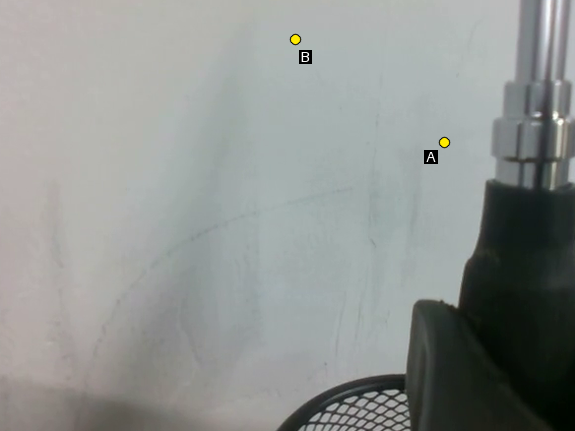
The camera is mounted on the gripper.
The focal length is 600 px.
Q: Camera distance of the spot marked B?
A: 245 mm
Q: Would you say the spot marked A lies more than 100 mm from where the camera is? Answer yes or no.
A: Yes
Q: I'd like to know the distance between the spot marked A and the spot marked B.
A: 83 mm
